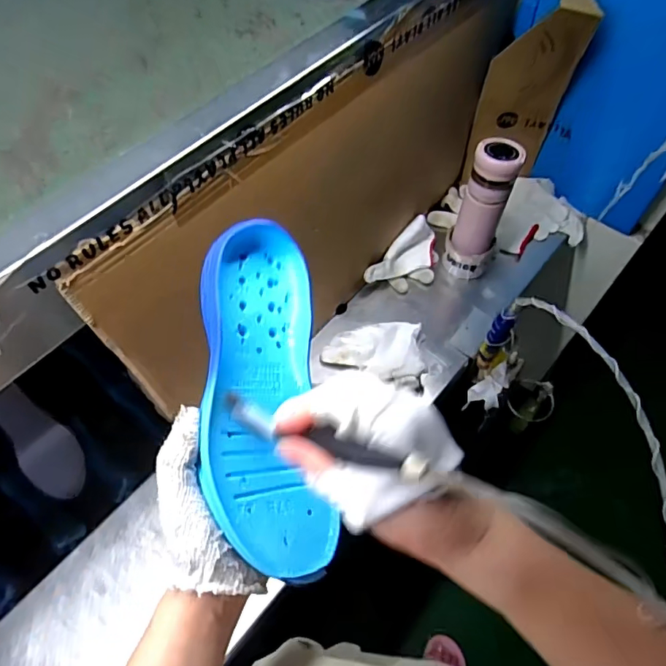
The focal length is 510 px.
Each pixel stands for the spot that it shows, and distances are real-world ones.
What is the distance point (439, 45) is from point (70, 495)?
80.6 cm

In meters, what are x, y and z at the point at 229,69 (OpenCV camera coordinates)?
(-0.101, -0.257, 0.496)

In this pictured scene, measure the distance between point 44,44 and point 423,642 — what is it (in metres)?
1.350

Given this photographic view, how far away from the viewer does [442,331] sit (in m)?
0.848

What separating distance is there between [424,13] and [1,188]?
0.483m

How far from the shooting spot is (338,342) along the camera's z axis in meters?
0.800

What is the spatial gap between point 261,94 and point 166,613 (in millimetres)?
431

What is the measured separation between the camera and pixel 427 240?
3.006 ft

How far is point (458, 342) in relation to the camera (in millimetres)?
833

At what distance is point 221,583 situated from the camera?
33.1 cm

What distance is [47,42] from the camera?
521 mm

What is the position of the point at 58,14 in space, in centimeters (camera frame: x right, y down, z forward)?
(-30.0, -34.8, 55.5)

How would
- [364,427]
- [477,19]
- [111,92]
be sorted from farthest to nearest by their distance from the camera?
1. [477,19]
2. [111,92]
3. [364,427]

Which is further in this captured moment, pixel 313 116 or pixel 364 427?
pixel 313 116

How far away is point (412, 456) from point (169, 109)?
0.387m

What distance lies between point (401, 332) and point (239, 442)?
1.607 feet

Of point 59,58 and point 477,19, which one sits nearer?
point 59,58

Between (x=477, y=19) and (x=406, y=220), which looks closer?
(x=477, y=19)

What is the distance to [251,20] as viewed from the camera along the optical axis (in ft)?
1.811

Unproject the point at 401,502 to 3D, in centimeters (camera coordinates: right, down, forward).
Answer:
(3.7, 9.1, 27.4)

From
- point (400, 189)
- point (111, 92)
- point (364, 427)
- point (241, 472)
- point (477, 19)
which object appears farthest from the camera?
point (400, 189)

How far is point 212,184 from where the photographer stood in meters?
0.468

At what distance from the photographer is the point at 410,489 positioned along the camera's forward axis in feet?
0.898
